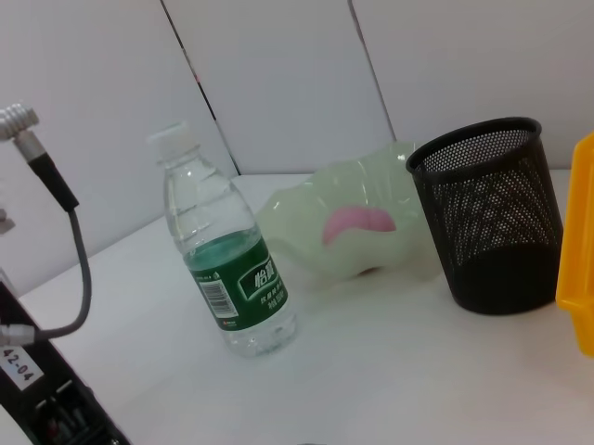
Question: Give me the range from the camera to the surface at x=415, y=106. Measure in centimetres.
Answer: 62.1 cm

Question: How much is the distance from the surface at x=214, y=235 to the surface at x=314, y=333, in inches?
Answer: 4.2 in

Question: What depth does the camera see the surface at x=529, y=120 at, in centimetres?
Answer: 35.2 cm

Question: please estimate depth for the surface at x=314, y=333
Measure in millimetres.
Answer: 422 mm

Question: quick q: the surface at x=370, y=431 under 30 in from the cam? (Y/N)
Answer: Y

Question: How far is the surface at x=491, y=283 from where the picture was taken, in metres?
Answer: 0.352 m

